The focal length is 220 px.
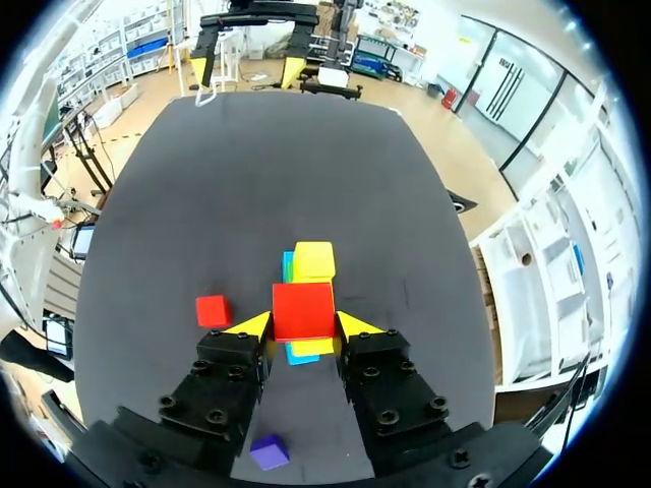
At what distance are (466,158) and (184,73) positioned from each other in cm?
434.6

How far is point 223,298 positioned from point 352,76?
383.7 centimetres

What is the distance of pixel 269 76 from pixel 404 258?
10.180ft

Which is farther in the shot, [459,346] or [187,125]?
[187,125]

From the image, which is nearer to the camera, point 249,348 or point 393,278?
point 249,348

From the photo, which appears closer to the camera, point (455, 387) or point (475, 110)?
point (455, 387)

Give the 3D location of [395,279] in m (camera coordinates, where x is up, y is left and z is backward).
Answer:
(-0.058, -0.114, -0.274)

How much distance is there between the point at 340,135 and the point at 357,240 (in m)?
0.249

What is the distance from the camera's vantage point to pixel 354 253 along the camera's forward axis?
284 millimetres

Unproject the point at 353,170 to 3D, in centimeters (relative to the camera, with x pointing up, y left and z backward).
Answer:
(11.9, -7.5, -36.7)

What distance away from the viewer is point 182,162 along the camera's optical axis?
12.48 inches

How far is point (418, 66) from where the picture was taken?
116.86 inches

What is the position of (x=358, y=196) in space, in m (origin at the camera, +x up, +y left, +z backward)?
(0.065, -0.075, -0.337)

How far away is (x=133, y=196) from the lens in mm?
267

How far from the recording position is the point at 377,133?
450 millimetres

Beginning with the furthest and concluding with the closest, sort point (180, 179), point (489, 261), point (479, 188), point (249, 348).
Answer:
point (479, 188) > point (489, 261) > point (180, 179) > point (249, 348)

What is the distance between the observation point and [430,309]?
259mm

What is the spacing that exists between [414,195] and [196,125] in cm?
47.1

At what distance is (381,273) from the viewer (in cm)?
27.5

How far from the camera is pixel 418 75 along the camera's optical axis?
3.139m

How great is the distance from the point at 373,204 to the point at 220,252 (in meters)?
0.240

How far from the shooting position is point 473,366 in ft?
0.711

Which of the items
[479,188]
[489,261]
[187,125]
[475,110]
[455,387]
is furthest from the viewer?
[475,110]
